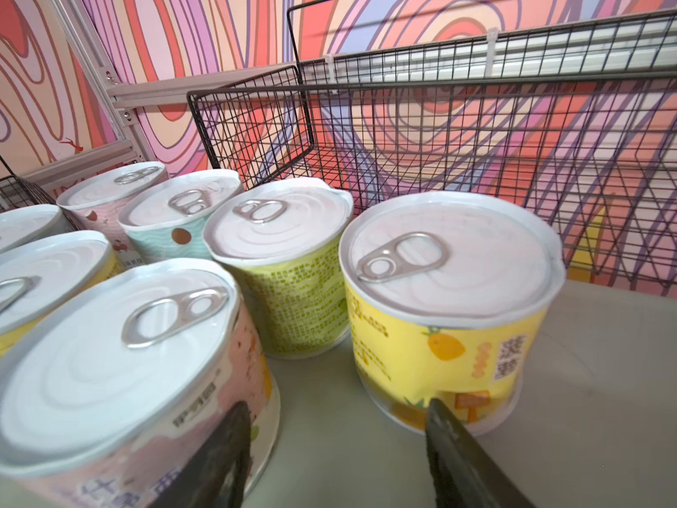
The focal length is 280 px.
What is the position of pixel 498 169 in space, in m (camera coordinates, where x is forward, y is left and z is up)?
(0.318, -0.177, 0.088)

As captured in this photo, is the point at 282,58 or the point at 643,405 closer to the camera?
the point at 643,405

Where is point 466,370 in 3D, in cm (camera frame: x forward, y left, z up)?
(8.9, -3.9, -3.4)

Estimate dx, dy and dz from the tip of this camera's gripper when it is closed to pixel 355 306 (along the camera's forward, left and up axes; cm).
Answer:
(0.7, -0.9, 3.3)

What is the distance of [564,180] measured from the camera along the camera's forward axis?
29.6 cm

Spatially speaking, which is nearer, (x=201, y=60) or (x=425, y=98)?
(x=425, y=98)

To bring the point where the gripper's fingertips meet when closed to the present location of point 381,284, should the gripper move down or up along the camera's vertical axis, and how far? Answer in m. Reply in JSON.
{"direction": "up", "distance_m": 0.040}

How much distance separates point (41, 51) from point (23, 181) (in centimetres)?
20.2

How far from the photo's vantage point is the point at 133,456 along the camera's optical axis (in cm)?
6.9

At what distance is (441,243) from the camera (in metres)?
0.106

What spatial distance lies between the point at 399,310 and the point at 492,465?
0.039m

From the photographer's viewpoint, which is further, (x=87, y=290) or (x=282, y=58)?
(x=282, y=58)

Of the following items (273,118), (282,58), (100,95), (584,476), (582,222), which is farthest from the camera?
(100,95)

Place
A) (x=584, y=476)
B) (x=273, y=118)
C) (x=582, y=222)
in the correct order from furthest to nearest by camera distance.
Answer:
1. (x=273, y=118)
2. (x=582, y=222)
3. (x=584, y=476)

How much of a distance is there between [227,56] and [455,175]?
1.141ft

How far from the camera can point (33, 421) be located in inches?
2.83

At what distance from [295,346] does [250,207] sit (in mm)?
73

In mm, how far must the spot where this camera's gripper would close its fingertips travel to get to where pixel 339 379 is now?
42

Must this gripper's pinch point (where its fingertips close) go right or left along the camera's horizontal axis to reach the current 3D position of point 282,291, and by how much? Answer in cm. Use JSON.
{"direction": "left", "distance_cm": 2.1}

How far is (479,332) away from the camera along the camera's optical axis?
78 mm

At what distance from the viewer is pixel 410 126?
338mm

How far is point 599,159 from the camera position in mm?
275

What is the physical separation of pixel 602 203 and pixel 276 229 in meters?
0.336

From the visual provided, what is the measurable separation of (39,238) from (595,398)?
291mm

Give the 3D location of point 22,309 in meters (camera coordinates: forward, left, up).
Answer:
(0.110, 0.125, -0.021)

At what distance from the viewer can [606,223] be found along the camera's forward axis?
298mm

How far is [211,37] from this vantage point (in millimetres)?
394
